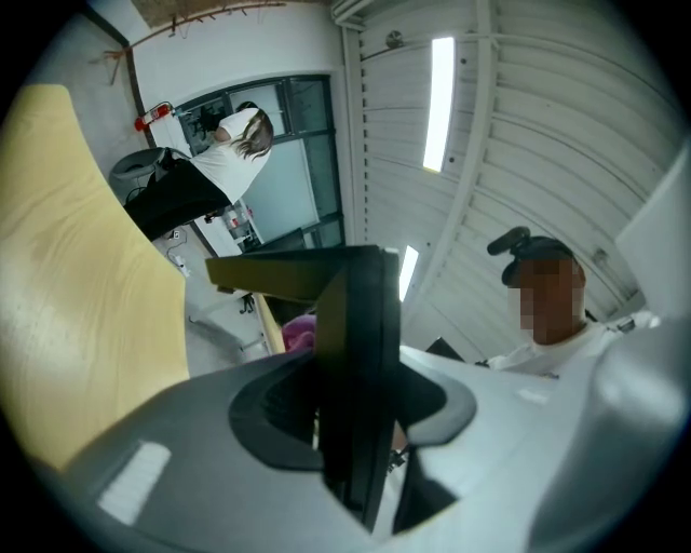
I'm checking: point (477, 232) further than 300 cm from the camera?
No

